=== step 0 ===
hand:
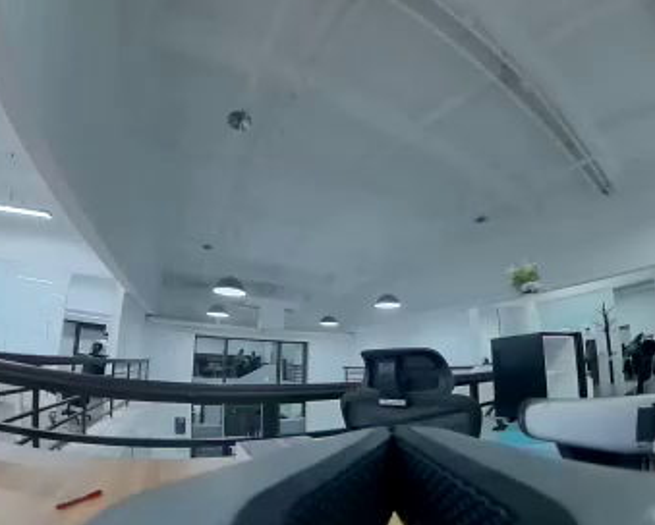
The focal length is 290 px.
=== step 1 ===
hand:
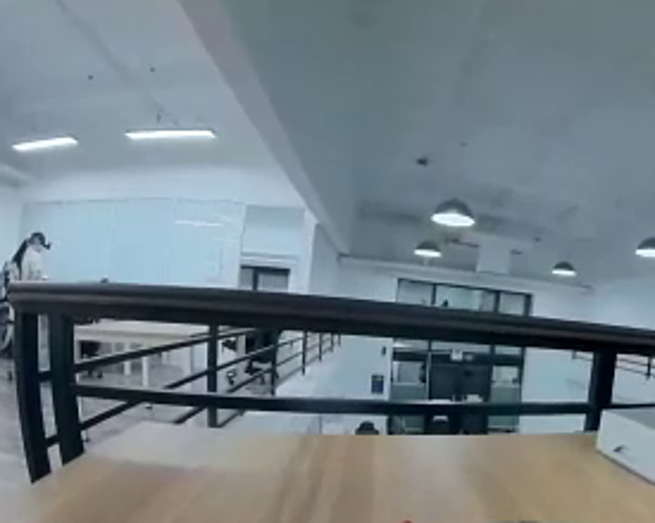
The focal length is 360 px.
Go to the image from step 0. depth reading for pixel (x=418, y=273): 5.90 metres
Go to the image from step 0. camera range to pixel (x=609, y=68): 1.63 metres
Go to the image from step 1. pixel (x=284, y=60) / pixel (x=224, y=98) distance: 2.14 metres
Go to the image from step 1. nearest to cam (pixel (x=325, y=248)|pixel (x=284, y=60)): Pixel (x=284, y=60)
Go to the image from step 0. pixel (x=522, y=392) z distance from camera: 1.24 metres
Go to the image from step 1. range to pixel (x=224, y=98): 4.25 metres
